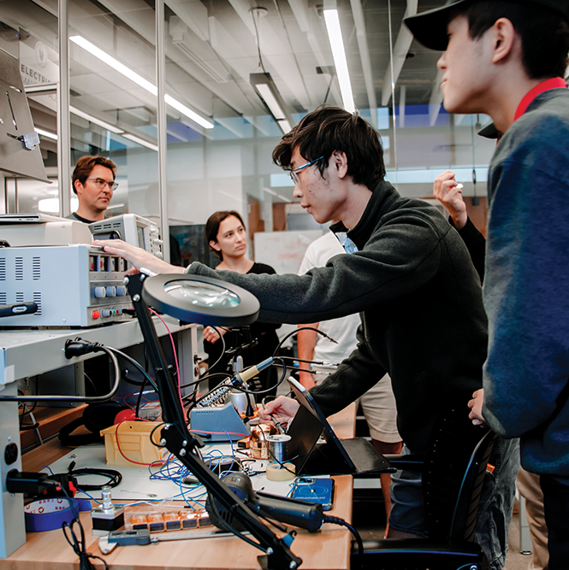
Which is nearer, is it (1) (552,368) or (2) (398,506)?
(1) (552,368)

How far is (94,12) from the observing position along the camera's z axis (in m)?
4.10

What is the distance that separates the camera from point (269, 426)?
4.38 feet

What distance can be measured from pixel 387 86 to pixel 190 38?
1879 mm

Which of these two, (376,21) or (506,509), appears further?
(376,21)

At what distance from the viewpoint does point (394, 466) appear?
3.50 feet

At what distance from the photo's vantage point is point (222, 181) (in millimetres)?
4414

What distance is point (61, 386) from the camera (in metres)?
1.71

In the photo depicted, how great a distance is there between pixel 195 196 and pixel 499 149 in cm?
396

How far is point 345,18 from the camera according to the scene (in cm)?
407

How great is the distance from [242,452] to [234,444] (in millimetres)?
71

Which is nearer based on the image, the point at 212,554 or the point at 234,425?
the point at 212,554

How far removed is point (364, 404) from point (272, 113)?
3051 mm

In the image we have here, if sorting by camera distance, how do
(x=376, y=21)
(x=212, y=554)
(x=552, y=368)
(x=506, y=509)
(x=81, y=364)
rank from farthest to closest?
1. (x=376, y=21)
2. (x=81, y=364)
3. (x=506, y=509)
4. (x=212, y=554)
5. (x=552, y=368)

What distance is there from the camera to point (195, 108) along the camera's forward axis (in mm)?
4578

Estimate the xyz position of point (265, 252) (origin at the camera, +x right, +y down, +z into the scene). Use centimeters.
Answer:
(-17, -30, 427)

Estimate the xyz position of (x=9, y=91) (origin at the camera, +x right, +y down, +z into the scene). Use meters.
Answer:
(-0.84, -0.59, 1.44)

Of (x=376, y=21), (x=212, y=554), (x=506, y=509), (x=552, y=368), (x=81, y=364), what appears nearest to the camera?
(x=552, y=368)

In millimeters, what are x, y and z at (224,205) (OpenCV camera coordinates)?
(-562, -746, 4391)

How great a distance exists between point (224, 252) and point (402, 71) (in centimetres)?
261

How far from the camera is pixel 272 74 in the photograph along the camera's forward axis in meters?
4.46

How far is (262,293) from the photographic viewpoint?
0.90 metres

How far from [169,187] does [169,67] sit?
1197mm
